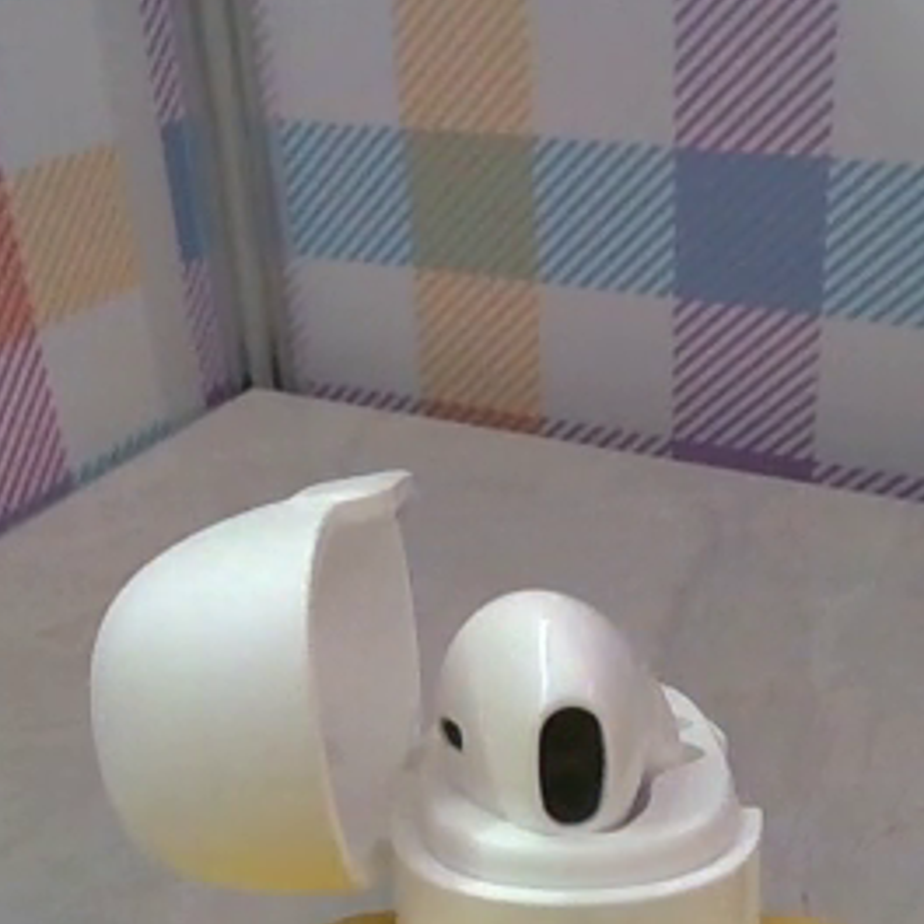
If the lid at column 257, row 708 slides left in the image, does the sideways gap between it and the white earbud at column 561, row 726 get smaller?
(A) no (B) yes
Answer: A
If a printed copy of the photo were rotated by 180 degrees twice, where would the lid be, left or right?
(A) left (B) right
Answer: A
